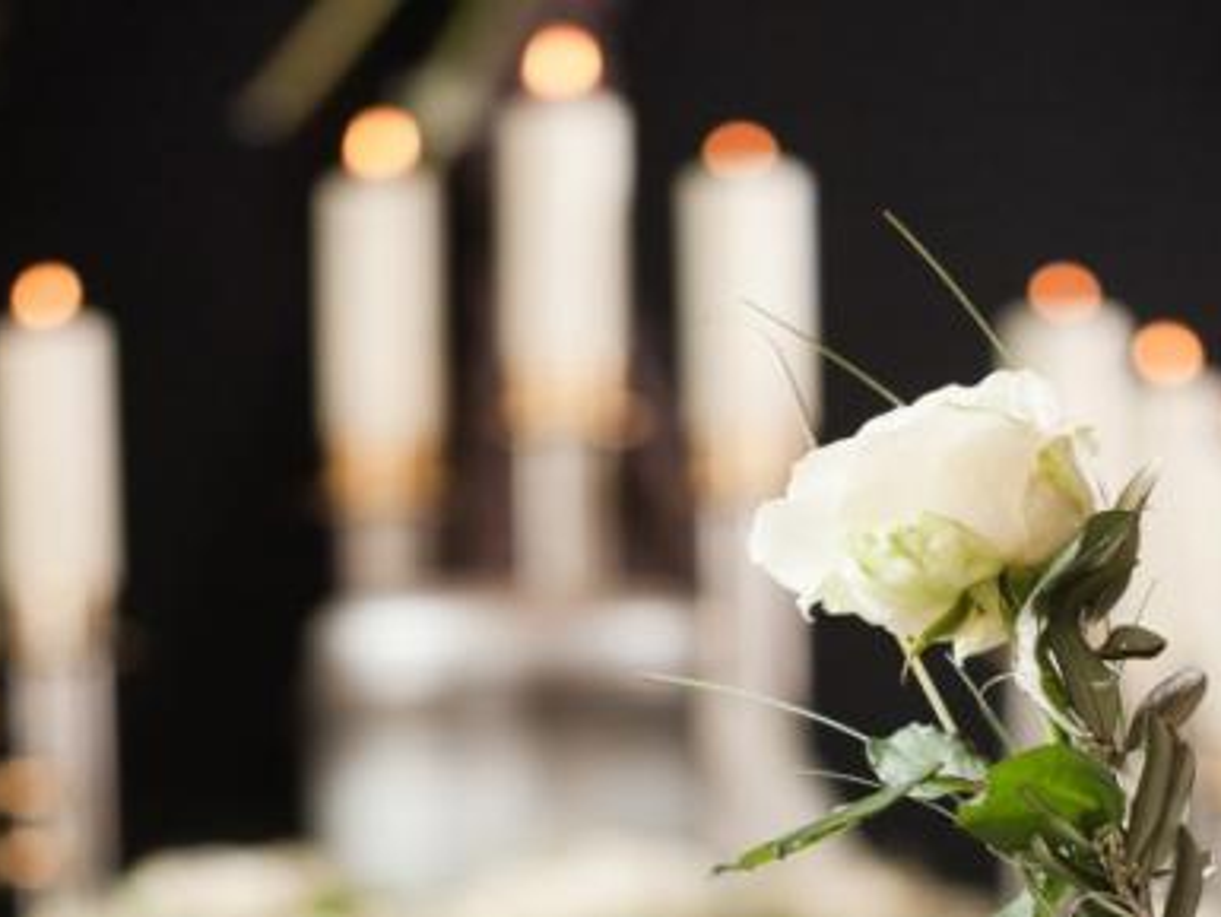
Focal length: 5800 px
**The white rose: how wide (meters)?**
approximately 0.08 m

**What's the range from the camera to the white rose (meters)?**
approximately 1.39 m

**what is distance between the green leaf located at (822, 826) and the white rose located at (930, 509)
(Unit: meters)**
approximately 0.08 m

